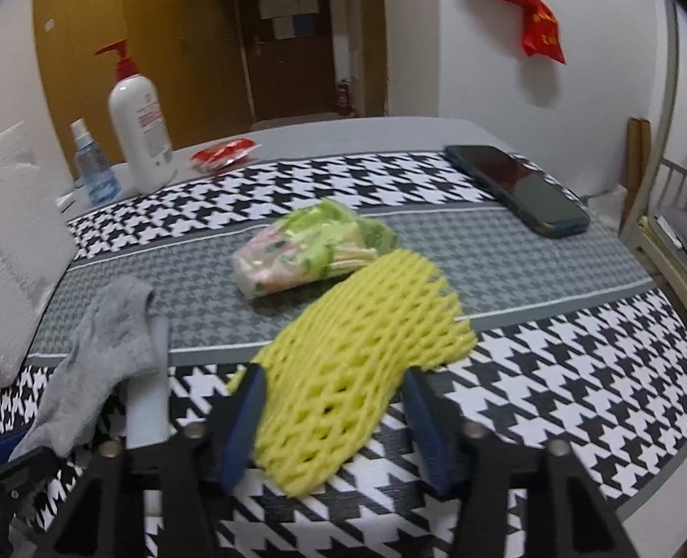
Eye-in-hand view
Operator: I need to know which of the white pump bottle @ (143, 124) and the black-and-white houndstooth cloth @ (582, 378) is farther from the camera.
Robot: The white pump bottle.
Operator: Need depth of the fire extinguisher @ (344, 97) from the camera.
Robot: 310 centimeters.
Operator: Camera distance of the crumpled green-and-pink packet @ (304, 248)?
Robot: 15 centimeters.
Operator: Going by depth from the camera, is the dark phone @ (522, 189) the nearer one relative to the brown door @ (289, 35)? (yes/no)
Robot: Yes.
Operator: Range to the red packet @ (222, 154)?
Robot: 30 centimeters.
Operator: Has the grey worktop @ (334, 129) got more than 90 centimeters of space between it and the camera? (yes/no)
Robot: No.
